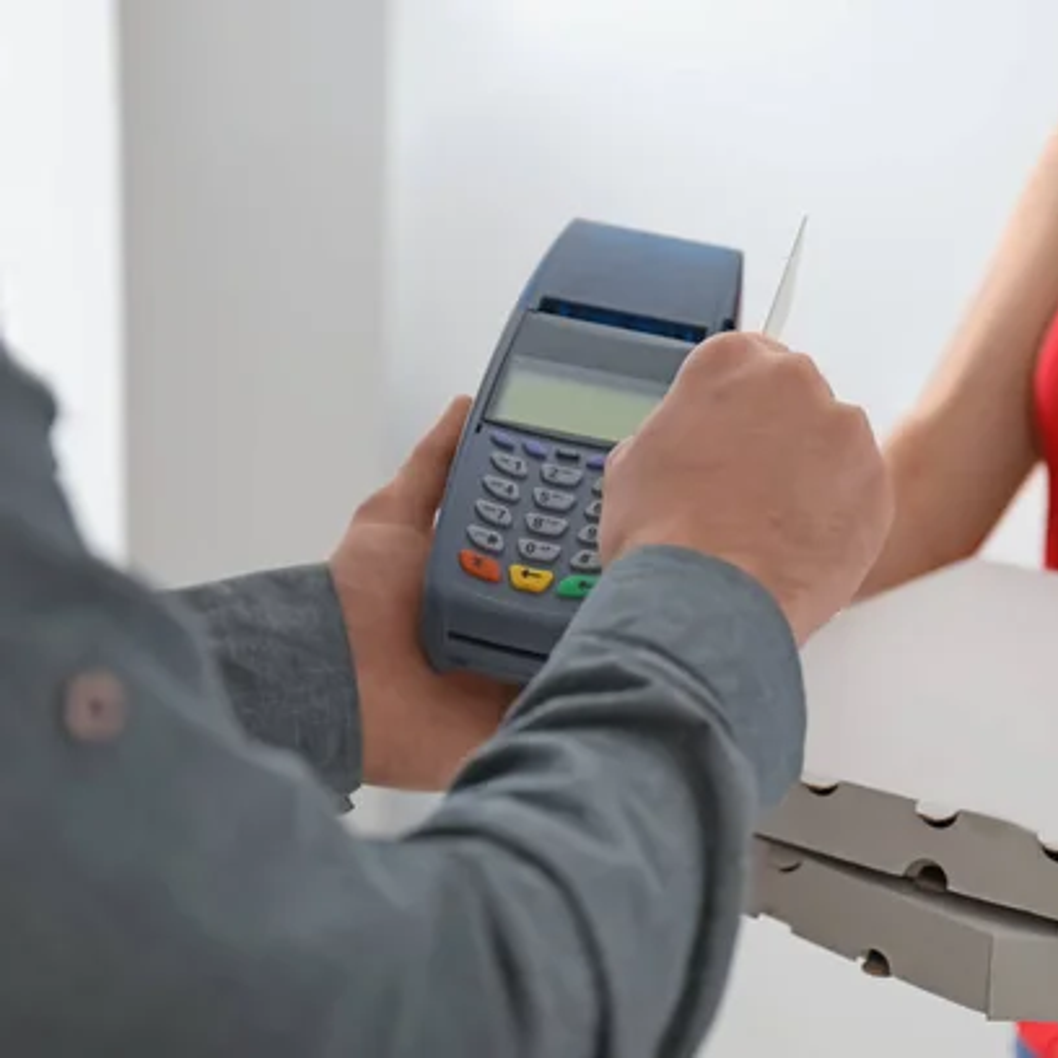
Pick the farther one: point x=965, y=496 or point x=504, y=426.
That's point x=965, y=496.
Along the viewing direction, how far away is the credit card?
1.015 metres, roughly.
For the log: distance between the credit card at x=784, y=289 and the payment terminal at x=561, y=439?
Around 0.096 metres.
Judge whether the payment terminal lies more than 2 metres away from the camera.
no
